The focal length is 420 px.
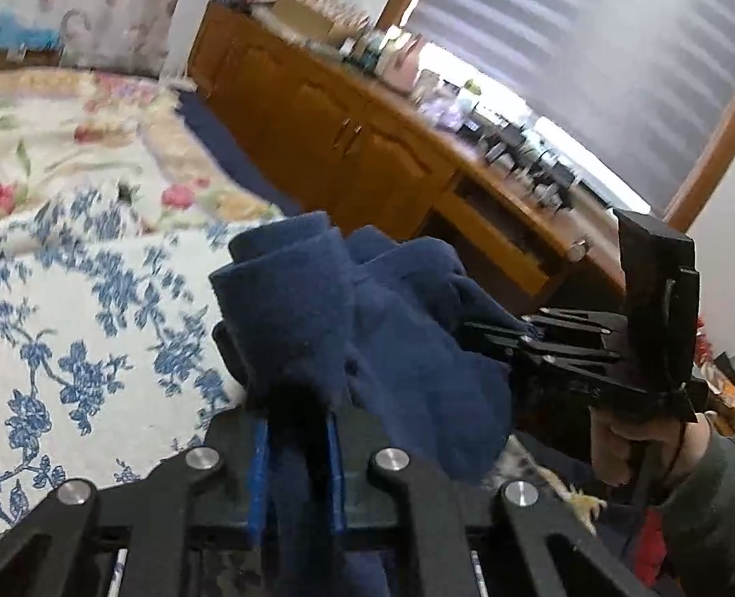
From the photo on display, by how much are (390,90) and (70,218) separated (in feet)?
4.297

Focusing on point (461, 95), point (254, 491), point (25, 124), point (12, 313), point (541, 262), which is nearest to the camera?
point (254, 491)

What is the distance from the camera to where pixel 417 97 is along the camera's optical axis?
1.430 metres

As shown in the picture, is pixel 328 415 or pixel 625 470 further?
pixel 625 470

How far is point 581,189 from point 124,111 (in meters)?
1.479

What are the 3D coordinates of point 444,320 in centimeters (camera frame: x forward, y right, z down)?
(28.8, 5.3, 1.5)

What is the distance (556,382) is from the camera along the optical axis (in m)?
0.238

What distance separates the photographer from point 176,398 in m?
0.211

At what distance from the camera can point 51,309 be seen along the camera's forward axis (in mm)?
197

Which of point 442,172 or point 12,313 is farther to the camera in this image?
point 442,172

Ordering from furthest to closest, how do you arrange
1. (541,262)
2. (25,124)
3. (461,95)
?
1. (461,95)
2. (541,262)
3. (25,124)

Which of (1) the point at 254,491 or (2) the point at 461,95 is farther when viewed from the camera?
(2) the point at 461,95

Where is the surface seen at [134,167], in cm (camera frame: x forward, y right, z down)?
(76.8, -48.9, -27.6)

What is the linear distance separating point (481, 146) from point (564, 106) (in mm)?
424

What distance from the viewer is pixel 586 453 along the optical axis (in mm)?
781

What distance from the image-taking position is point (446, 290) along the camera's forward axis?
0.952 feet

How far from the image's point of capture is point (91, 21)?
3.972 feet

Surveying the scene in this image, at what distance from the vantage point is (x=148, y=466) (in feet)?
0.578

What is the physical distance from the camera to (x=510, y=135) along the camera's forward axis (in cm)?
131.3

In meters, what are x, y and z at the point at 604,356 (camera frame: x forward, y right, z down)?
(0.243, 0.155, 0.039)

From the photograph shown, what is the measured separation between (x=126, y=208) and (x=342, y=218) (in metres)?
0.974

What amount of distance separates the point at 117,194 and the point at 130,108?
0.603 meters

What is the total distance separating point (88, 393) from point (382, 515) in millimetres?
184
